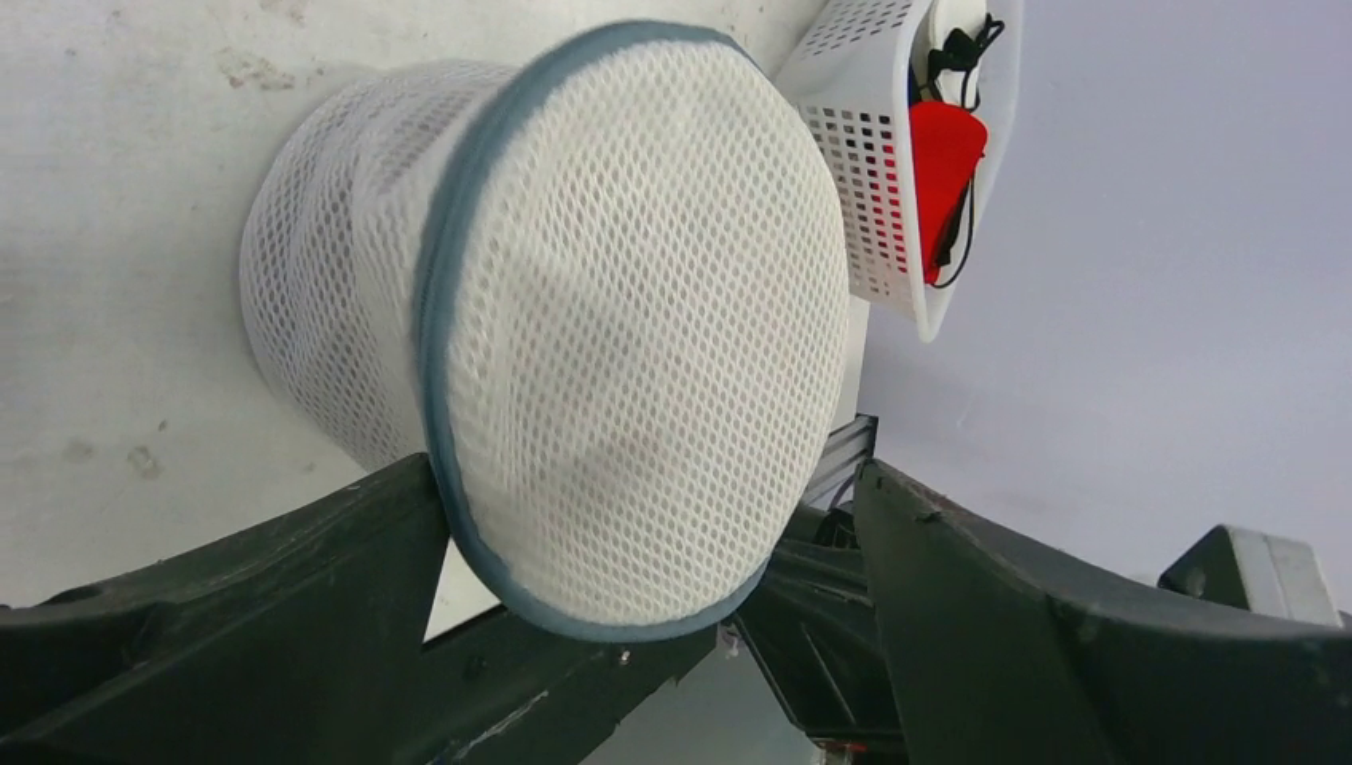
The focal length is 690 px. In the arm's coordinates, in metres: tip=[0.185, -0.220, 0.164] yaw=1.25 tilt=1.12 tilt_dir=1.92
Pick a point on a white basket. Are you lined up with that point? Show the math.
White basket: at (842, 78)
Spot straight below the gripper: (636, 466)
Gap right in the image ≈ 0.340 m
Gap up in the image ≈ 0.125 m
Image right, in the arm's axes = (cos(yaw), sin(yaw)) = (cos(1.25), sin(1.25)) = (0.315, 0.949)
Image up, in the arm's axes = (-sin(yaw), cos(yaw)) = (-0.949, 0.315)
Move = gap right × image right + gap up × image up = 0.340 × (0.315, 0.949) + 0.125 × (-0.949, 0.315) = (-0.012, 0.362) m
Goal = tip + move = (0.185, -0.220) + (-0.012, 0.362) = (0.173, 0.142) m
Distance to move = √((-0.012)² + 0.362²) = 0.362 m
Lined up (within 0.02 m)? 0.362 ≥ 0.02, so no
